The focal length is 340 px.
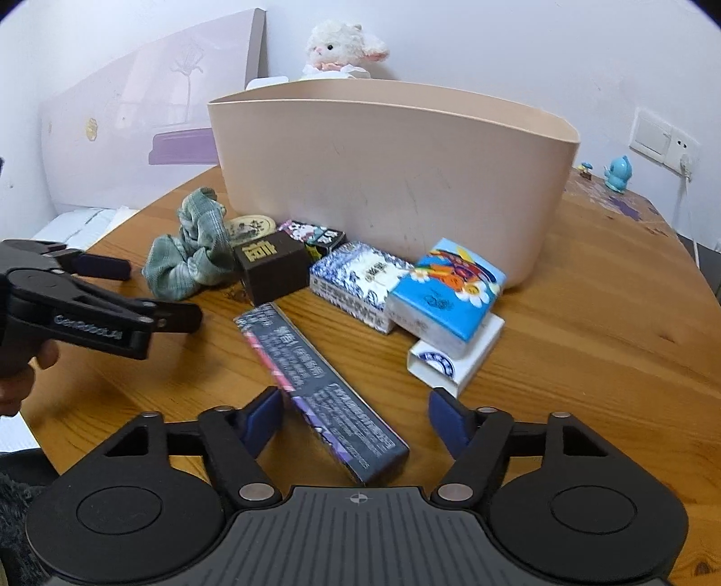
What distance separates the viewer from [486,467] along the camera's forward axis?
6.6cm

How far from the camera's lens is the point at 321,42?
1.484 ft

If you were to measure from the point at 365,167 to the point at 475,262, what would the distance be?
3.55 inches

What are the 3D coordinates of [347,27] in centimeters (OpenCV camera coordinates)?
(-2.4, -51.7, 43.6)

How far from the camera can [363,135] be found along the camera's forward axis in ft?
0.596

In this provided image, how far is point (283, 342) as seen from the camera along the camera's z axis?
0.167m

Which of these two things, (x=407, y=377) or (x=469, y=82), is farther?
(x=469, y=82)

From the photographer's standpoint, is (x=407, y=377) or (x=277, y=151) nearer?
(x=407, y=377)

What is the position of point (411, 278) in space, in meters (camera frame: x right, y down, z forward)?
(0.027, -0.020, 0.178)

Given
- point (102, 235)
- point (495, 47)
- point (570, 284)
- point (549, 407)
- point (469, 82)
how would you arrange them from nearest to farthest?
point (549, 407)
point (570, 284)
point (495, 47)
point (469, 82)
point (102, 235)

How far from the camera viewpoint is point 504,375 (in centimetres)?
18.2

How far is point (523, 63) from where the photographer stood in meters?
0.437

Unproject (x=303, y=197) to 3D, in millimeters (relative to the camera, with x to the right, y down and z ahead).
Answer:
(-44, -90, 241)

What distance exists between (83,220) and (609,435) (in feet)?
5.023

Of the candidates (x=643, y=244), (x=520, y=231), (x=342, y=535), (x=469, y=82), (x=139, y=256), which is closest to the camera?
(x=342, y=535)

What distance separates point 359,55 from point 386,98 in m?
0.250

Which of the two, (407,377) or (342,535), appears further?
(407,377)

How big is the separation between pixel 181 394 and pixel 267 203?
0.567ft

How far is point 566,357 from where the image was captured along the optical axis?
0.626 feet

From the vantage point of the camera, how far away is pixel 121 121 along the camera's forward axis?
717 millimetres

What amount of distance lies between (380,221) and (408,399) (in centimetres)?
12.1

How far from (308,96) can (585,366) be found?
40.2cm

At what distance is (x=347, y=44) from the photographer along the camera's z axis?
1.482ft
